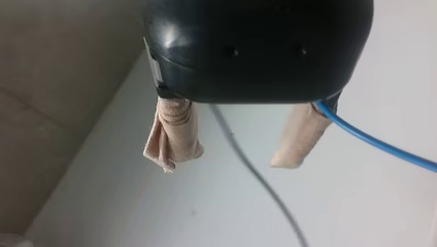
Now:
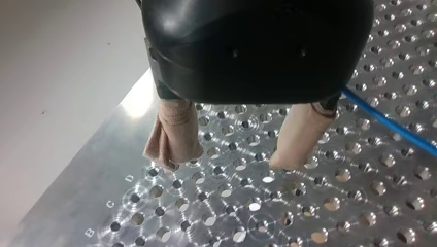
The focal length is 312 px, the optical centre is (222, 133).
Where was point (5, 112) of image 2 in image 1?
[162, 216]
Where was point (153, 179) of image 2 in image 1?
out of view
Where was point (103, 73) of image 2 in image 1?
[235, 168]
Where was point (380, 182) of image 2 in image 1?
out of view
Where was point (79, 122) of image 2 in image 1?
[226, 223]
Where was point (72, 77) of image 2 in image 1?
[209, 175]
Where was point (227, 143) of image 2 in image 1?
out of view
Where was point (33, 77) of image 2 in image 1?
[177, 178]
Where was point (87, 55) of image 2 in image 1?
[217, 150]
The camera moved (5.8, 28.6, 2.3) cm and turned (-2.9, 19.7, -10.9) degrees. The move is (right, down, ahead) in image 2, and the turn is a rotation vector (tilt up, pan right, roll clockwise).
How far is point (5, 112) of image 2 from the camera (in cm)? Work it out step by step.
Same point in image 1: (162, 216)
Lens distortion: small
Corrected for the turn = (162, 216) rotated by (2.9, -19.7, 10.9) degrees = (24, 185)
Parallax in y = 185 - 112 = 73 px
Pixels from centre = 185 - 133 = 52 px
Depth = (focal length * move down - pixels from centre * move ahead) / parallax = (312 * 28.6 - 52 * 2.3) / 73 = (8923.2 - 119.6) / 73 = 8803.6 / 73 = 120.6 cm
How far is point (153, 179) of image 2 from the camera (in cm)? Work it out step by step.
Same point in image 1: out of view, so can't triangulate
Depth: about 20.7 cm
